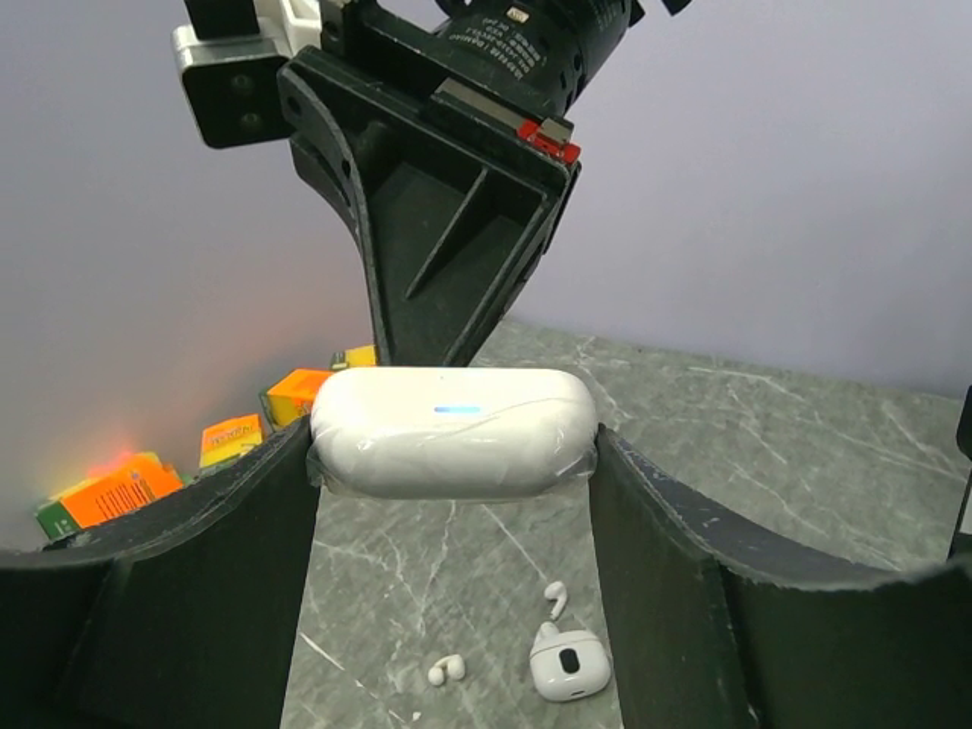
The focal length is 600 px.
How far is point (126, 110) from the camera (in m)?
0.637
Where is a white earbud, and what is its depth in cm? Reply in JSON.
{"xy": [450, 667], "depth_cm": 43.5}
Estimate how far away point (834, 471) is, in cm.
56.2
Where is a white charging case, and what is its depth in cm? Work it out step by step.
Pixel: (471, 433)
Opposite edges: (312, 434), (596, 434)
Size in the image = 596 − 312 = 284 px
Physical size ≈ 6.3 cm
Depth = focal length × physical size ÷ size in the image = 600 × 6.3 ÷ 284 = 13.3 cm
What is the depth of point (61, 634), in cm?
5.5
